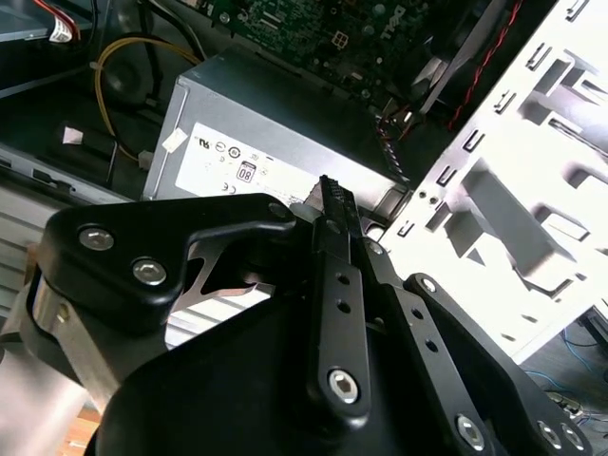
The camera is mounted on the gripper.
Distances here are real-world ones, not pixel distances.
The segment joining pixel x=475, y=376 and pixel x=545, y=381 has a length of 216 cm.
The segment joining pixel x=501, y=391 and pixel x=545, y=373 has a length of 212 cm.
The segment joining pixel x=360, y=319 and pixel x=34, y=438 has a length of 43 cm.
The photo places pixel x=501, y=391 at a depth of 9 cm.
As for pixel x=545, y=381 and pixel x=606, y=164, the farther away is pixel x=545, y=381.
